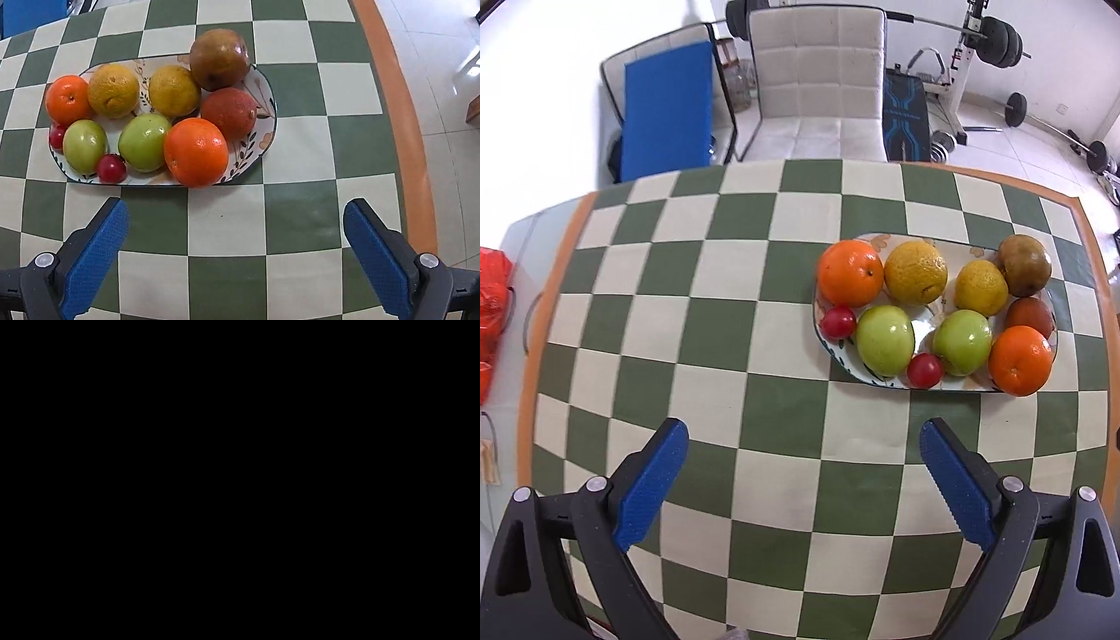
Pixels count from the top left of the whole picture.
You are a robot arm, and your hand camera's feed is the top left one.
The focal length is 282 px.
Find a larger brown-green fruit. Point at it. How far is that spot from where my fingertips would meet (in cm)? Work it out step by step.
Where the fingertips would meet: at (237, 199), depth ≈ 12.9 cm
Larger brown-green fruit: at (220, 59), depth ≈ 26.9 cm
Forward = object depth − fingertip depth = 26.9 − 12.9 = 14.0 cm
Right of the fingertips ≈ -1.5 cm
Down from the fingertips ≈ -9.8 cm
Distance = √(forward² + right² + down²) = √(14.0² + (-1.5)² + (-9.8)²) = 17.2 cm
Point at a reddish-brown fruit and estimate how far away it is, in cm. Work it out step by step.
Location: (229, 108)
Edges: (211, 93), (251, 130)
Span in the image = √((251 − 211)² + (130 − 93)²) = 54 px
True span ≈ 5.4 cm
Depth = focal length × true span / span in the image = 282 × 5.4 / 54 = 28.2 cm
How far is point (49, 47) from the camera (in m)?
0.397
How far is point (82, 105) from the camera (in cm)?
29.4
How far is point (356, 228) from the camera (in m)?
0.100
